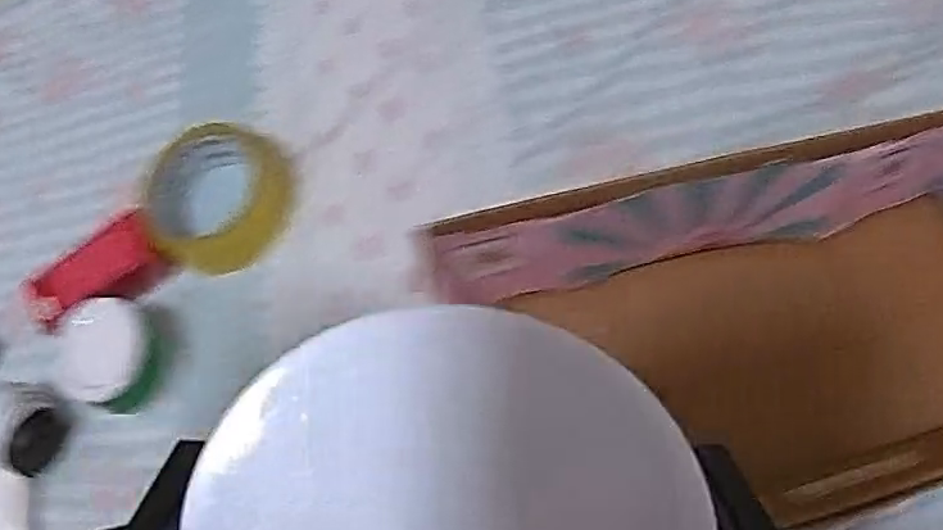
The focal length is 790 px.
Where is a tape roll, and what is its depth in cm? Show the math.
Location: (220, 188)
Endpoints: (193, 270), (241, 127)
Apparent size = sqrt((241 - 193)^2 + (270 - 127)^2) = 151 px
True size: about 10.0 cm
Distance = focal length * true size / apparent size = 790 * 10.0 / 151 = 52.3 cm
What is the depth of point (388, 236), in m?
0.492
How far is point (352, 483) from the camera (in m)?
0.094
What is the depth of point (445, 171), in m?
0.500
